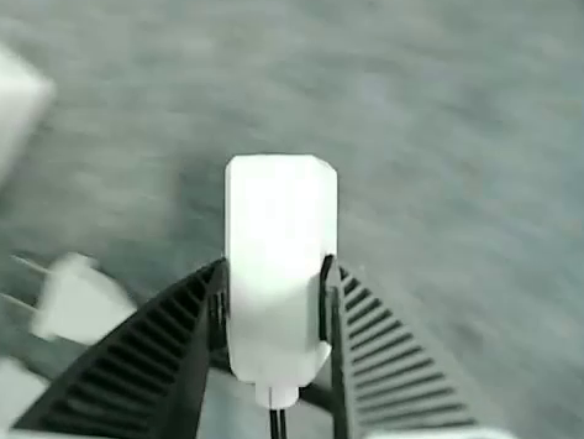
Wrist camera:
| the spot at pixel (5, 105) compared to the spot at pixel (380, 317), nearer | the spot at pixel (380, 317) |
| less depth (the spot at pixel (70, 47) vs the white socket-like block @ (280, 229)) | the white socket-like block @ (280, 229) |
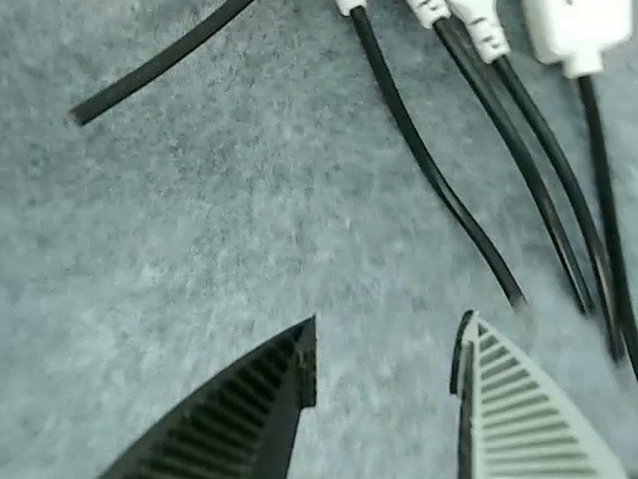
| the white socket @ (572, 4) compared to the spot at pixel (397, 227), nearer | the white socket @ (572, 4) |
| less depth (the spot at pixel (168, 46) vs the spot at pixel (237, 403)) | the spot at pixel (237, 403) |
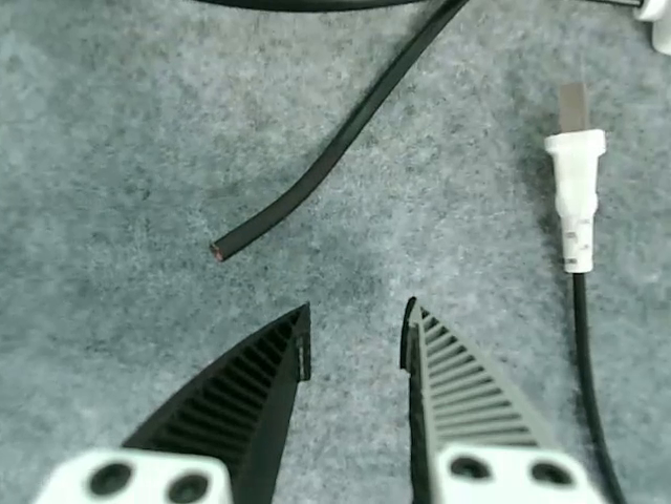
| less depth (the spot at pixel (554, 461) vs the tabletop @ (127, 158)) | the spot at pixel (554, 461) |
